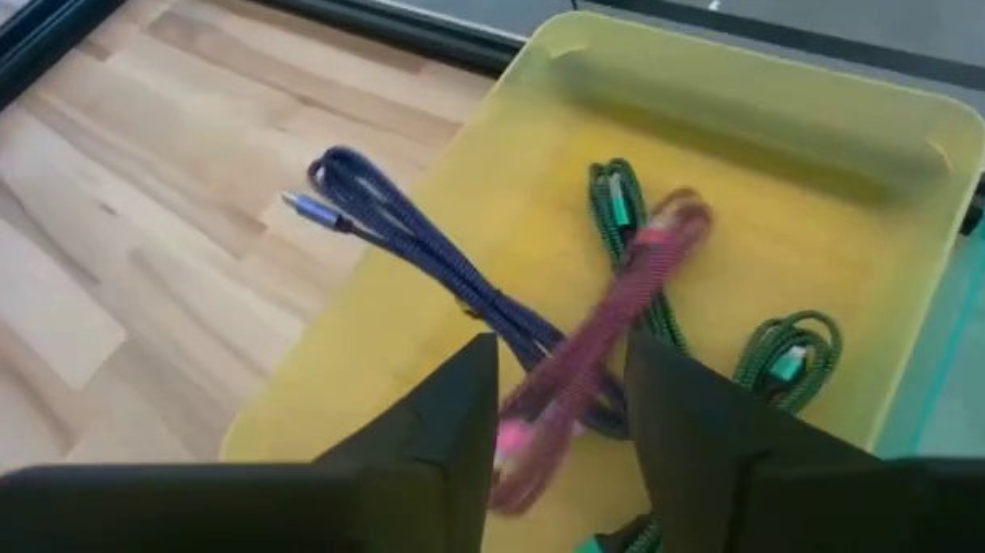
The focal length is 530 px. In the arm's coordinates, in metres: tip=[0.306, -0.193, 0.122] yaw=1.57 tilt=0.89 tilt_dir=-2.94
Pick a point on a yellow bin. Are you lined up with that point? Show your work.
Yellow bin: at (832, 160)
Where the gripper would land if it went straight down: (615, 458)
Offset right in the image ≈ 0.110 m
Offset up in the image ≈ 0.121 m
Image right, in the arm's axes = (cos(yaw), sin(yaw)) = (cos(1.57), sin(1.57)) = (0.001, 1.000)
Image up, in the arm's axes = (-sin(yaw), cos(yaw)) = (-1.000, 0.001)
Move = offset right × image right + offset up × image up = 0.110 × (0.001, 1.000) + 0.121 × (-1.000, 0.001) = (-0.121, 0.110) m
Target = tip + move = (0.306, -0.193) + (-0.121, 0.110) = (0.185, -0.083) m
Length of the move = √((-0.121)² + 0.110²) = 0.164 m
Lined up (within 0.02 m)? 0.164 ≥ 0.02, so no
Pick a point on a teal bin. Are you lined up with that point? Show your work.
Teal bin: at (966, 404)
Where the gripper would land if it went straight down: (615, 458)
Offset right in the image ≈ 0.135 m
Offset up in the image ≈ 0.015 m
Image right, in the arm's axes = (cos(yaw), sin(yaw)) = (cos(1.57), sin(1.57)) = (0.001, 1.000)
Image up, in the arm's axes = (-sin(yaw), cos(yaw)) = (-1.000, 0.001)
Move = offset right × image right + offset up × image up = 0.135 × (0.001, 1.000) + 0.015 × (-1.000, 0.001) = (-0.015, 0.135) m
Target = tip + move = (0.306, -0.193) + (-0.015, 0.135) = (0.291, -0.058) m
Length of the move = √((-0.015)² + 0.135²) = 0.136 m
Lined up (within 0.02 m)? 0.136 ≥ 0.02, so no
